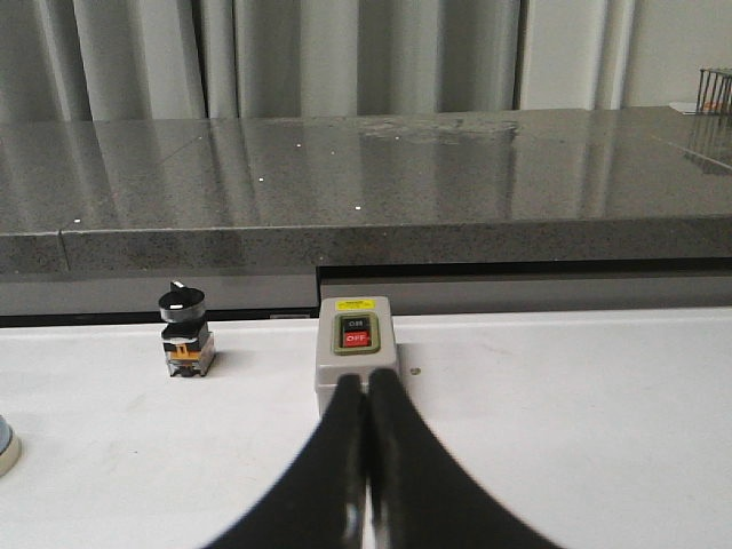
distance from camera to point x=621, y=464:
358 millimeters.
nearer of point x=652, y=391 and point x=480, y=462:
Point x=480, y=462.
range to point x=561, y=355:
471 millimeters.
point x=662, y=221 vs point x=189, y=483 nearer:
Point x=189, y=483.
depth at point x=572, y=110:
1043 millimeters.
